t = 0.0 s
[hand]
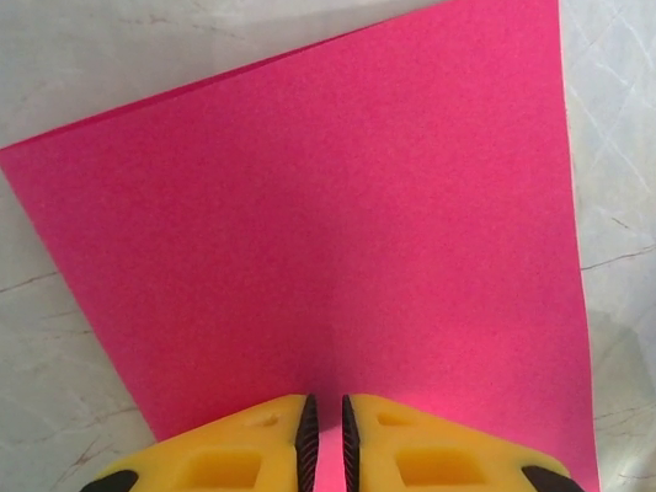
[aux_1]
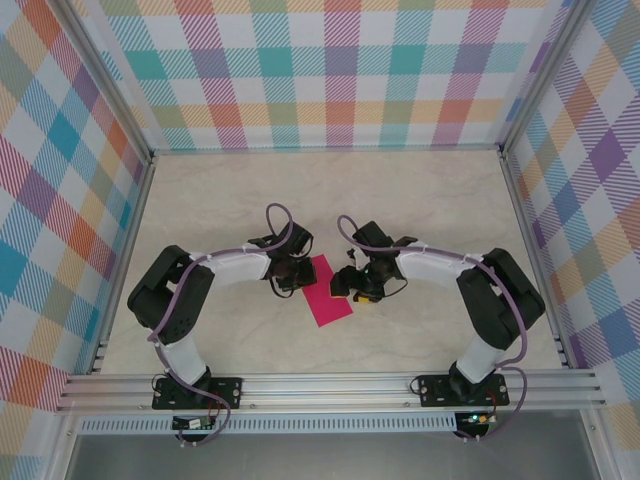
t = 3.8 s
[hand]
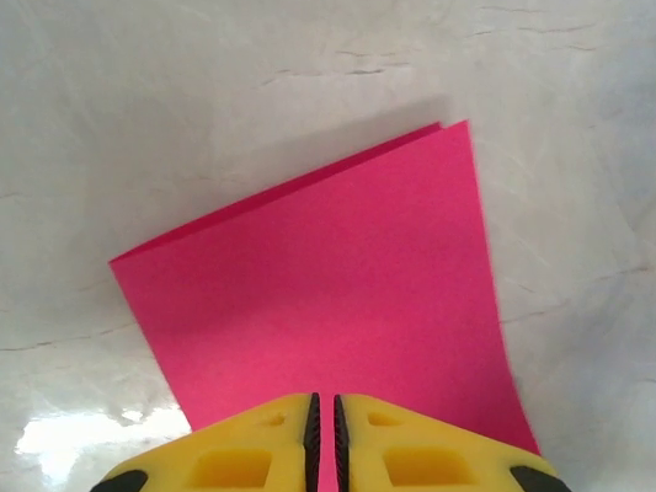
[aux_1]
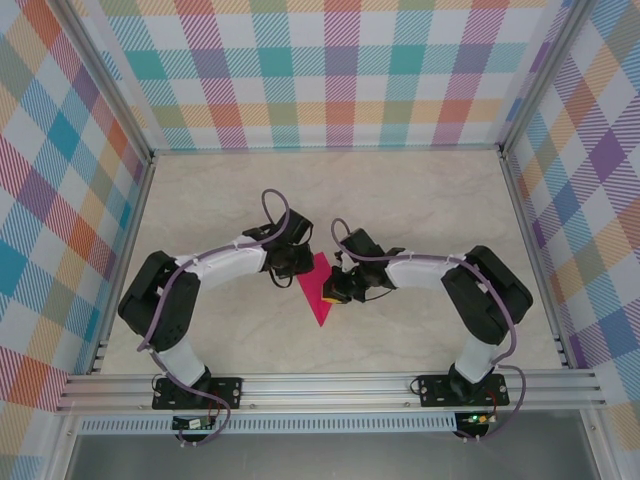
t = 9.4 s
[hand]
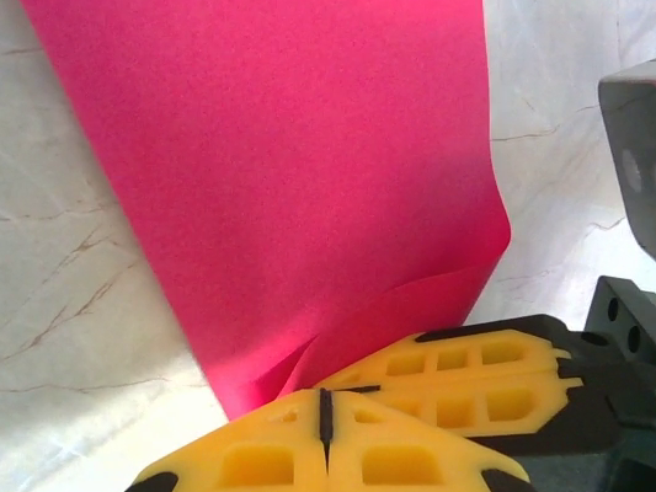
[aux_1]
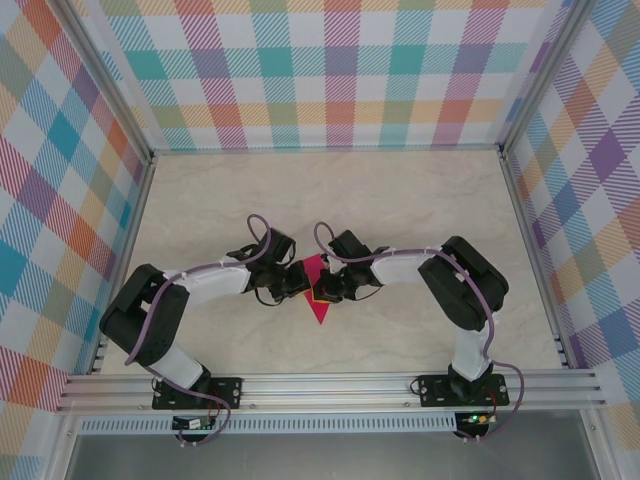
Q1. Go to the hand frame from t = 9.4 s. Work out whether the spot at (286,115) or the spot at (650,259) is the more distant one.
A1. The spot at (650,259).

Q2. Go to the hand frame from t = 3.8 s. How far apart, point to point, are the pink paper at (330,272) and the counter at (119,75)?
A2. Around 7.0 centimetres.

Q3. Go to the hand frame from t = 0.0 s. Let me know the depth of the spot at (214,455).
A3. Around 7.2 centimetres.

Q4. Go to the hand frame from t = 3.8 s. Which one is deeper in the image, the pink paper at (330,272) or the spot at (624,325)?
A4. The spot at (624,325).

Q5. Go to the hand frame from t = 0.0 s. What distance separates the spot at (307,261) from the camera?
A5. Around 8.2 centimetres.

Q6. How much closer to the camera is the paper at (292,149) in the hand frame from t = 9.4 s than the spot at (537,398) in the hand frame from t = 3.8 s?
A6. 7.0 centimetres.

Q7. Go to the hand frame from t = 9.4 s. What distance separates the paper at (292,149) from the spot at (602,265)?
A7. Around 16.5 centimetres.

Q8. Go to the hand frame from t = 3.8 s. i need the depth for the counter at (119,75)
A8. Around 10.5 centimetres.

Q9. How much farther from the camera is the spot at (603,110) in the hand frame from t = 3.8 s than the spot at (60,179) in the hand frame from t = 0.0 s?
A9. 9.0 centimetres.

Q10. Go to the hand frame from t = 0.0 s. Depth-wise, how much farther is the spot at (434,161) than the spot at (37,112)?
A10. Around 2.5 centimetres.

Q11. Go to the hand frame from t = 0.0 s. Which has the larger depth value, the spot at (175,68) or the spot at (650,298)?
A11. The spot at (650,298).

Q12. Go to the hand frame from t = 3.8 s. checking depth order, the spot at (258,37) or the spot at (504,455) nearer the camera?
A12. The spot at (504,455).

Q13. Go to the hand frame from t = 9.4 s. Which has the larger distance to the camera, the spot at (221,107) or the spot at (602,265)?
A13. The spot at (602,265).

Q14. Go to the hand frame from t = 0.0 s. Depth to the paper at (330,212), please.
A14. Around 8.0 centimetres.

